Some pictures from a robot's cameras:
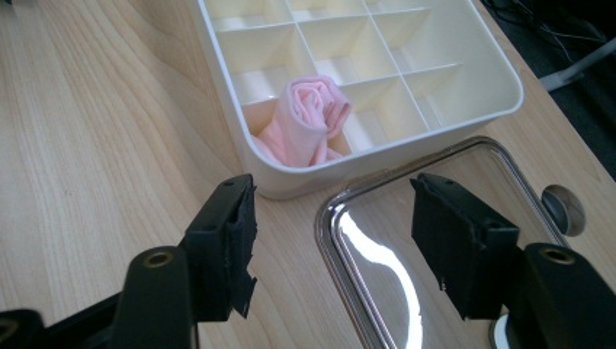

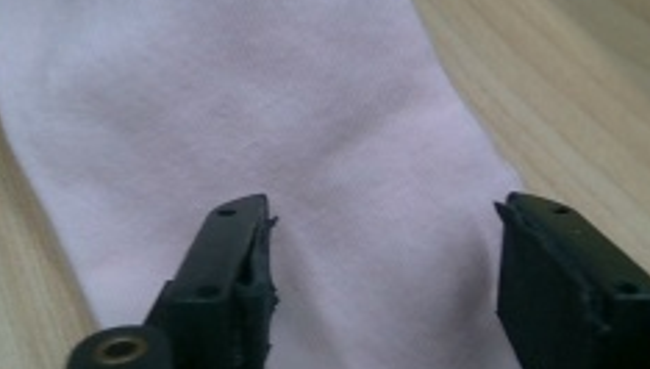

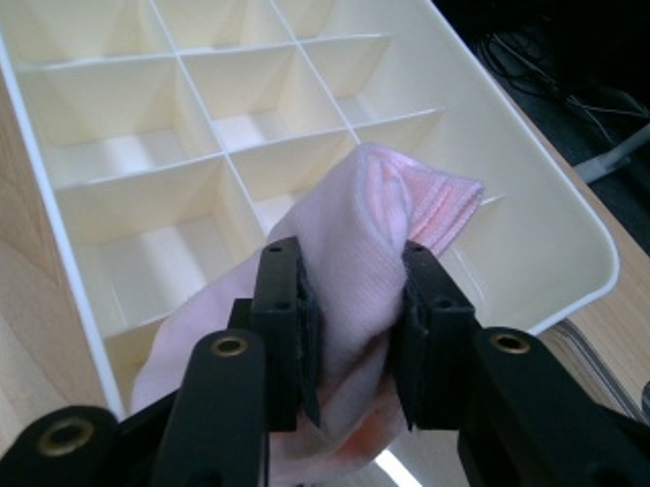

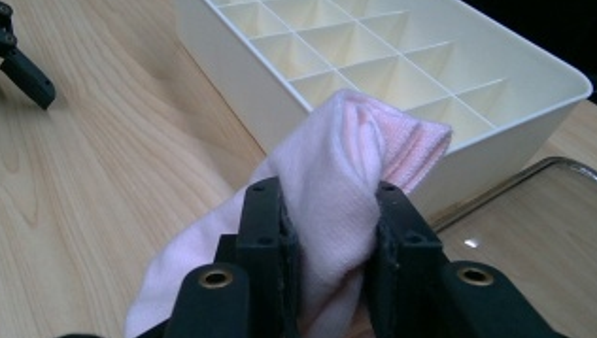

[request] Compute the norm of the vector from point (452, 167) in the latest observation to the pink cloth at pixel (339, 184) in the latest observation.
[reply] In the real scene, point (452, 167) in the latest observation and the pink cloth at pixel (339, 184) in the latest observation are separated by 6.2 inches, point to point.
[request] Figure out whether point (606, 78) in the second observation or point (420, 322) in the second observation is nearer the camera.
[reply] When point (420, 322) in the second observation and point (606, 78) in the second observation are compared by distance to the camera, the closer is point (420, 322) in the second observation.
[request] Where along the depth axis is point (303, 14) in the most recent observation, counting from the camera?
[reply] Point (303, 14) in the most recent observation lies at roughly 15.2 inches from the camera.
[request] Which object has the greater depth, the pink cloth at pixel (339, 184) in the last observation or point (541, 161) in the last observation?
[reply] Comparing how far the pink cloth at pixel (339, 184) in the last observation and point (541, 161) in the last observation are from the camera, the farther is point (541, 161) in the last observation.
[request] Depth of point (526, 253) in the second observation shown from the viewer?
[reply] Point (526, 253) in the second observation shown sits 3.2 inches from the camera.
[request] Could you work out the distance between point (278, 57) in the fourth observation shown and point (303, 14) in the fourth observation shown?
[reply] The direct distance between point (278, 57) in the fourth observation shown and point (303, 14) in the fourth observation shown works out to 3.1 inches.
